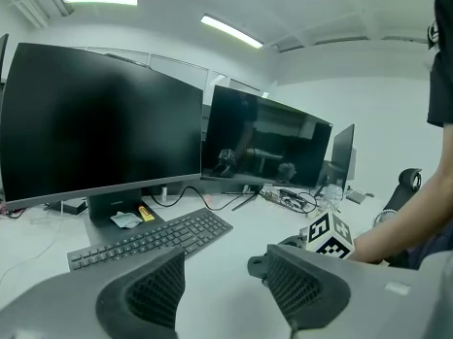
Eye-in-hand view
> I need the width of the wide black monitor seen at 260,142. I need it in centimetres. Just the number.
36.3
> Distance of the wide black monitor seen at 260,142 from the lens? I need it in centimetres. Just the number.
59.0
